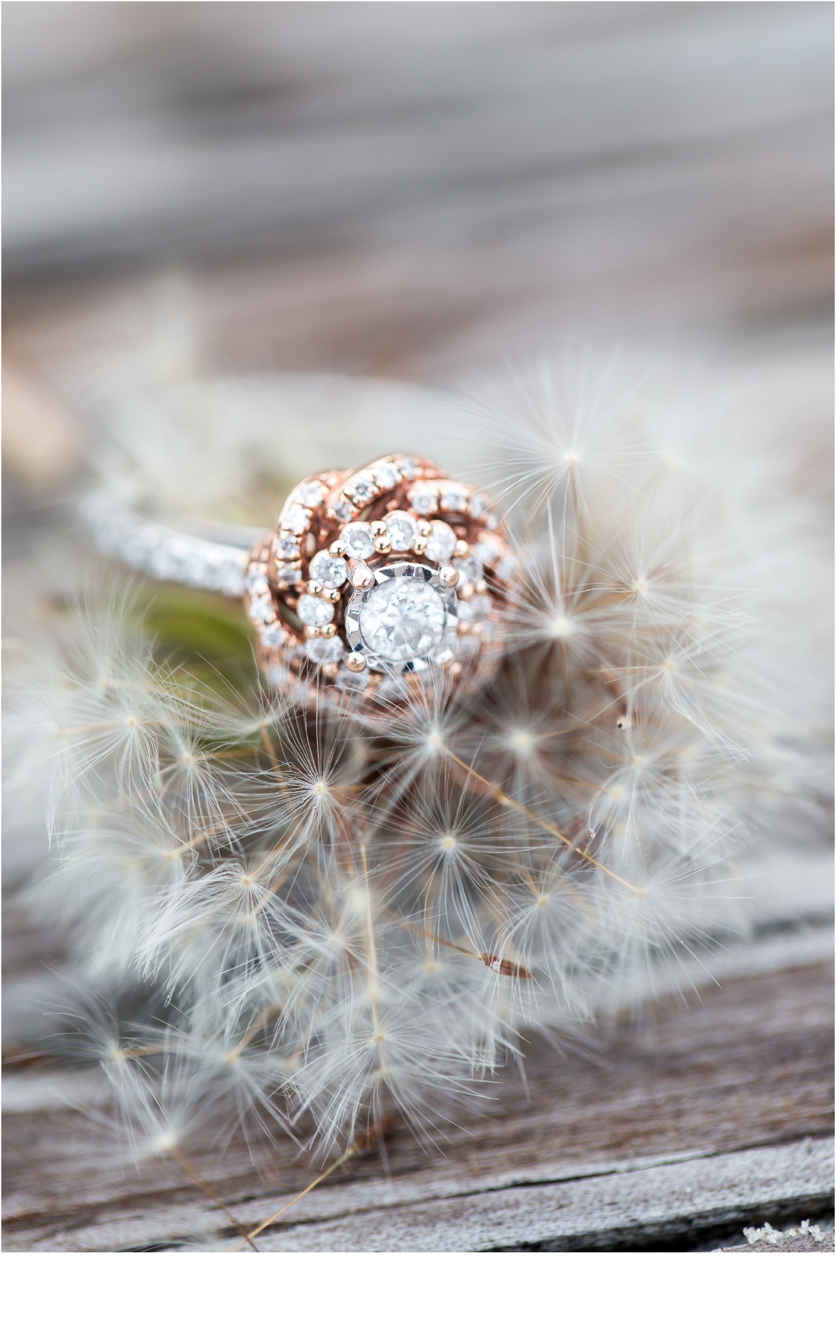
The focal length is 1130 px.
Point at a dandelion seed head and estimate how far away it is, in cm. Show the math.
Location: (436, 798)
Edges: (92, 1028), (798, 520)
Span in the image = √((798 − 92)² + (1028 − 520)²) = 870 px
Physical span ≈ 3.9 cm
Depth = focal length × physical span ÷ span in the image = 1130 × 3.9 ÷ 870 = 5.1 cm
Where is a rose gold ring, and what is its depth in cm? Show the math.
Location: (381, 583)
Edges: (250, 614), (508, 548)
Span in the image = √((508 − 250)² + (614 − 548)²) = 266 px
Physical span ≈ 1.2 cm
Depth = focal length × physical span ÷ span in the image = 1130 × 1.2 ÷ 266 = 5.1 cm
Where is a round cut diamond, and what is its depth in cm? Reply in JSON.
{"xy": [402, 620], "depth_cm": 4.9}
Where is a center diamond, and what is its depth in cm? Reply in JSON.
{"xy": [402, 618], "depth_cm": 4.9}
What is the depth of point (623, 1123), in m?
0.049
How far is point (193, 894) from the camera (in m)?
0.048
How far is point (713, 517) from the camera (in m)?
0.059
